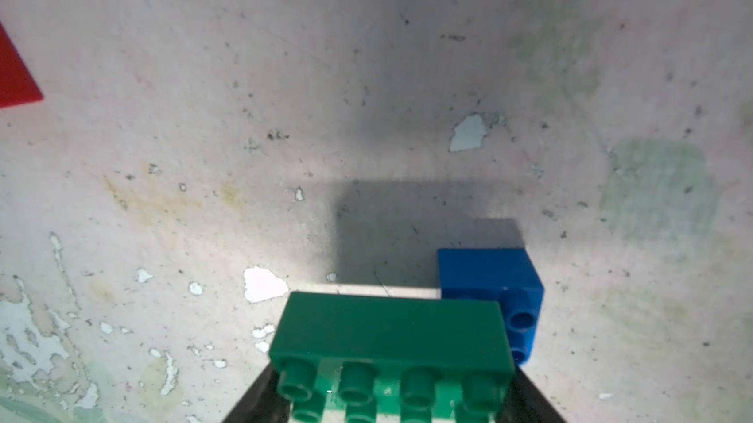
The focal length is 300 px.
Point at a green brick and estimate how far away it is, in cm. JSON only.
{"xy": [357, 350], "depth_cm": 7.2}
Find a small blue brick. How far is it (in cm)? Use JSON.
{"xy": [478, 273], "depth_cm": 9.8}
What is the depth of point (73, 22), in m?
0.088
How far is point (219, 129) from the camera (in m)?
0.099
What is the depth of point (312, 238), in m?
0.114
